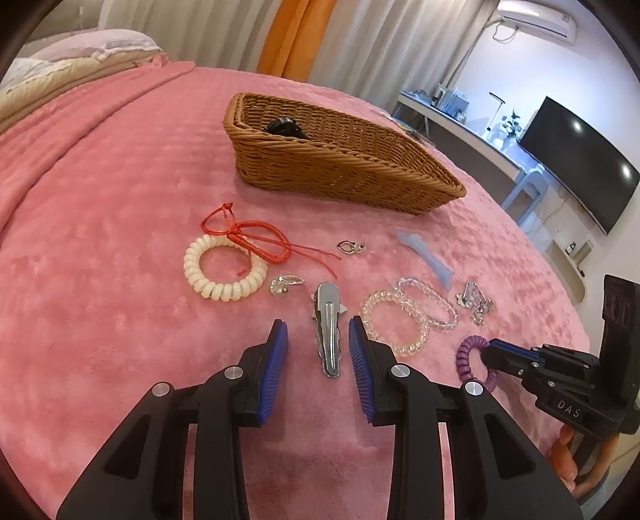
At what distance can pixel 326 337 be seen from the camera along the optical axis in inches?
5.26

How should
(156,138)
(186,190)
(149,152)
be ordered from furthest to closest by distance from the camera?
(156,138) > (149,152) > (186,190)

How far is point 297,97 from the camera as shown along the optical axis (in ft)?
2.166

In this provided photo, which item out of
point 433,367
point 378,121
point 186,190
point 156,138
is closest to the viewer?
point 433,367

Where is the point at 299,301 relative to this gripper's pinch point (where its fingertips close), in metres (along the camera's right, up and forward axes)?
(-0.012, 0.013, 0.018)

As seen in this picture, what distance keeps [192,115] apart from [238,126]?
247 mm

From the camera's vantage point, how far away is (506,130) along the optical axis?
4.298 ft

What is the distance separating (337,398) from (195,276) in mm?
102

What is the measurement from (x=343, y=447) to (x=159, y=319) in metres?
0.113

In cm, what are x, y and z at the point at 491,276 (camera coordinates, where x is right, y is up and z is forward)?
(22.3, -1.5, 26.5)

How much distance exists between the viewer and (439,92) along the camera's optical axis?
1728 mm

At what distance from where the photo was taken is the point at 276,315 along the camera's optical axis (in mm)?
136

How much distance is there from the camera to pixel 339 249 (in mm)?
195

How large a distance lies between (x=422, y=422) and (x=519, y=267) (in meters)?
0.457

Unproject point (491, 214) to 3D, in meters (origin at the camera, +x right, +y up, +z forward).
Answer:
(0.427, 0.125, 0.497)

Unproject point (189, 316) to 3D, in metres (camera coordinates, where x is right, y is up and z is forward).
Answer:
(-0.069, -0.027, 0.116)

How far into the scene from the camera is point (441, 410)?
0.201 feet

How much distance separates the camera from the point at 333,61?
1.479 metres

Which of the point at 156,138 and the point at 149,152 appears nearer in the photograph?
the point at 149,152

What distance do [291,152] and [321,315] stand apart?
0.124 meters

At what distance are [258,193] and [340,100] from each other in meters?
0.967

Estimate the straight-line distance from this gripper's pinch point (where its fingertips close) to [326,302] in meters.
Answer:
0.019

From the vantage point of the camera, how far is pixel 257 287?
0.141 m

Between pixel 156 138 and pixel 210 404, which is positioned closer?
pixel 210 404

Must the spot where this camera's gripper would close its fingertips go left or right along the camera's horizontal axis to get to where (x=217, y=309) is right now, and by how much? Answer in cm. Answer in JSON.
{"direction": "left", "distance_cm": 5.6}

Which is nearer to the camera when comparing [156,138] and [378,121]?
[156,138]

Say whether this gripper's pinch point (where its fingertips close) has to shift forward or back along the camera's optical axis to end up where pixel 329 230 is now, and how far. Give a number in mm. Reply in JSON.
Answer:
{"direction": "forward", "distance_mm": 78}
